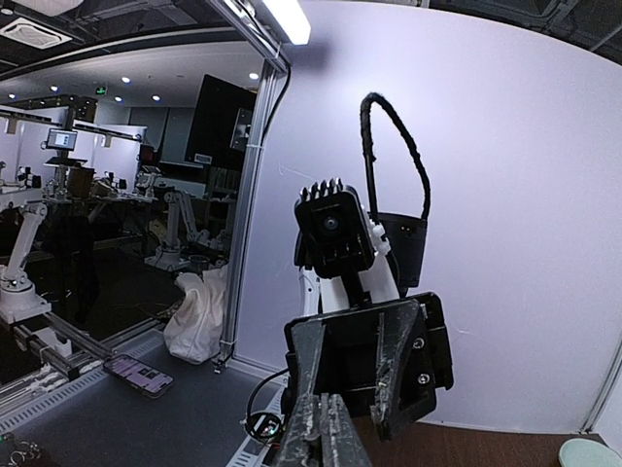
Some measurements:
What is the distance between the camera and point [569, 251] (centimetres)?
Somewhere near 59.2 centimetres.
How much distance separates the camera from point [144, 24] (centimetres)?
I'd estimate 303.7 centimetres.
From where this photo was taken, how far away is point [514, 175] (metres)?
I'd say 0.611 metres.
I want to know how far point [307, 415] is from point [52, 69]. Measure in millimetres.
Somewhere around 5961 millimetres.
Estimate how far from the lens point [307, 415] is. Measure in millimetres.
I'd say 77 millimetres.
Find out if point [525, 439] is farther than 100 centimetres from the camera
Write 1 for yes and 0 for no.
0
